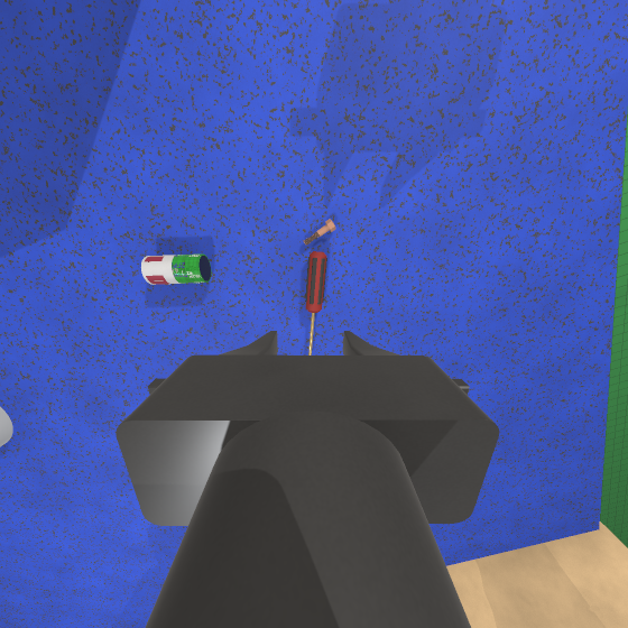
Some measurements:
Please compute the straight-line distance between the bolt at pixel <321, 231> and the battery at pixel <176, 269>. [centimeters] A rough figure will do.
13 centimeters.
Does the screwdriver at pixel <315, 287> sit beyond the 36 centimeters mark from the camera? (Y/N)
N.
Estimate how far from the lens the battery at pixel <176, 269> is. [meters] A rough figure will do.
0.20 meters.
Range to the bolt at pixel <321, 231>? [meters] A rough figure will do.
0.21 meters.
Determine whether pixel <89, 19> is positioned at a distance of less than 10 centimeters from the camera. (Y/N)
N.
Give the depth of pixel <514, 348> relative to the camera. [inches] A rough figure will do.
10 inches.
